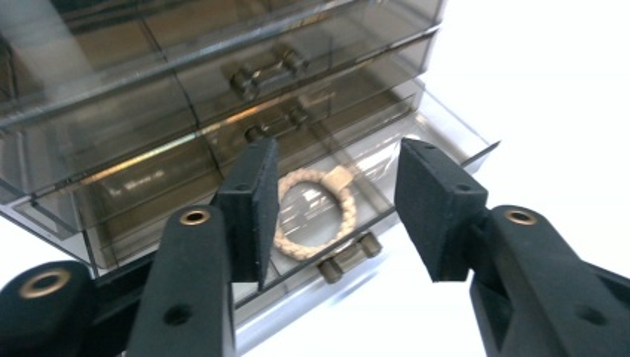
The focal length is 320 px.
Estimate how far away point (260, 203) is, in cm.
8.2
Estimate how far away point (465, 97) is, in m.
0.267
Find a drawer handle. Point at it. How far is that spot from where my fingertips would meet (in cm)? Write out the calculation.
Where the fingertips would meet: pixel (329, 164), depth ≈ 10.8 cm
Drawer handle: pixel (253, 78), depth ≈ 13.8 cm
Forward = object depth − fingertip depth = 13.8 − 10.8 = 3.0 cm
Right of the fingertips ≈ -3.1 cm
Down from the fingertips ≈ -3.8 cm
Total distance = √(forward² + right² + down²) = √(3.0² + (-3.1)² + (-3.8)²) = 5.7 cm
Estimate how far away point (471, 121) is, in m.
0.251
